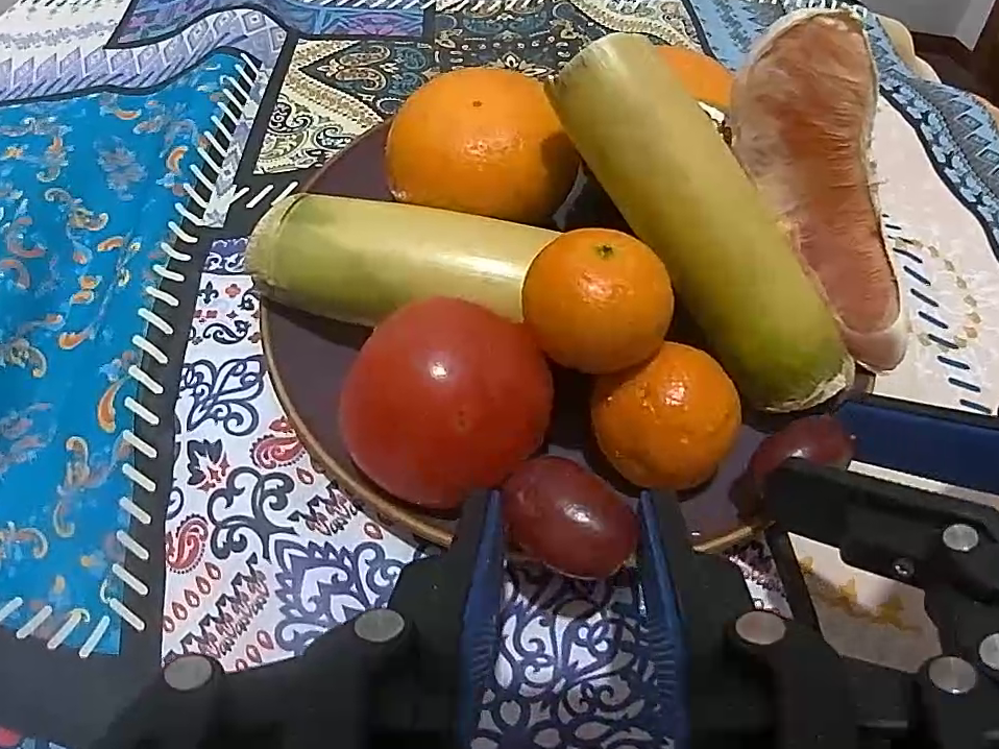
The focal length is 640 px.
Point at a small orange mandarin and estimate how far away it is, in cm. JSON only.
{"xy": [665, 416], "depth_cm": 14.5}
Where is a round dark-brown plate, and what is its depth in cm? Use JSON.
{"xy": [309, 390], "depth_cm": 15.9}
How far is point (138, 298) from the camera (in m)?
0.17
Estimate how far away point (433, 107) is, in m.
0.18
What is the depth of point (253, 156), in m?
0.23
